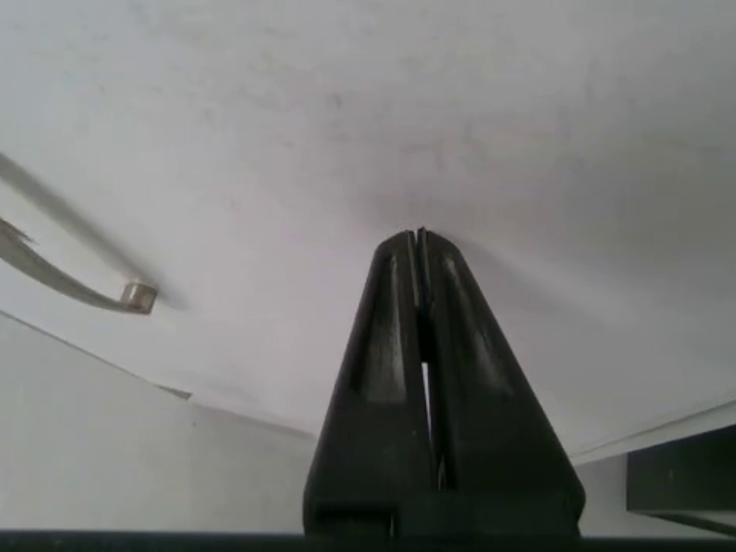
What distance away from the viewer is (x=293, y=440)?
0.877 meters

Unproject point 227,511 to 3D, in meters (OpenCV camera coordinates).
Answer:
(-0.233, 0.392, 0.843)

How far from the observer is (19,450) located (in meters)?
0.916

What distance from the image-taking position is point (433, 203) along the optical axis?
129 millimetres

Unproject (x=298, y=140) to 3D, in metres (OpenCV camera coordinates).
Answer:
(-0.017, -0.033, 0.122)

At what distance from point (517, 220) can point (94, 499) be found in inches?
38.73

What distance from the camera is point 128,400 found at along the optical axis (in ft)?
3.045

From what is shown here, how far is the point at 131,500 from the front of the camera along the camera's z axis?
2.835 feet

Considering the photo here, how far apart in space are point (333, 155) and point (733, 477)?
0.597m

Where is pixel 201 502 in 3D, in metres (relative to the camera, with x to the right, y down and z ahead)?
(-0.279, 0.380, 0.852)

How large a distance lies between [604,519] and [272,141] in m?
0.874

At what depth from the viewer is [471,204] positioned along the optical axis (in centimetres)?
12.6

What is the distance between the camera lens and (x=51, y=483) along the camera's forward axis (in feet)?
2.909

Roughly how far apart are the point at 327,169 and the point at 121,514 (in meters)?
0.936

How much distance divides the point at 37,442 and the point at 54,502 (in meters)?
0.113

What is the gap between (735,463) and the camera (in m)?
0.510

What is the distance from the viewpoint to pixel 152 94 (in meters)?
0.121
